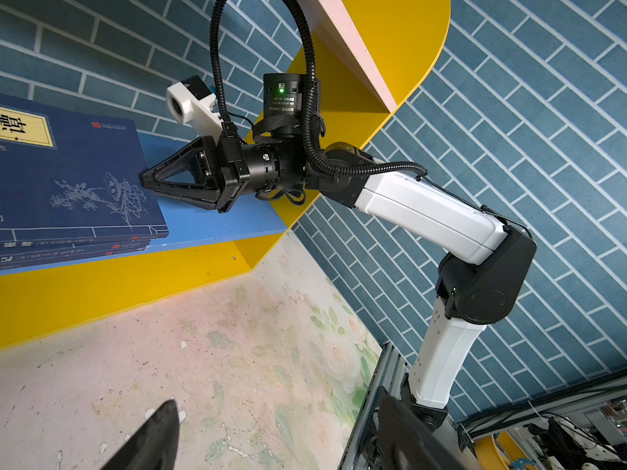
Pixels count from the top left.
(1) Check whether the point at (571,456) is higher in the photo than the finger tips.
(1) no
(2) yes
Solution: 1
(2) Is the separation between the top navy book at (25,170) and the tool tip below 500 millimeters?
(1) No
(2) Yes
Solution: 2
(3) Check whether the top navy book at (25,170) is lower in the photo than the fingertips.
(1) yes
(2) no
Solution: 2
